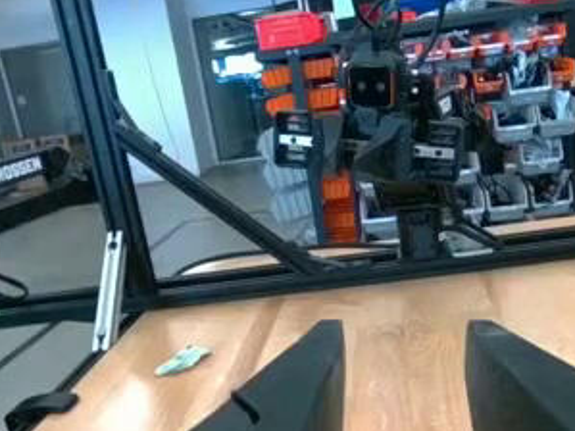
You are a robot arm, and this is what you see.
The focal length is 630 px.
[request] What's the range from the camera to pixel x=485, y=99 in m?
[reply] around 2.17 m
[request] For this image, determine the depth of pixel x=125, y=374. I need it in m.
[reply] around 0.61 m
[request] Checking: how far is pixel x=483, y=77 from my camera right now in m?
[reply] around 2.17 m
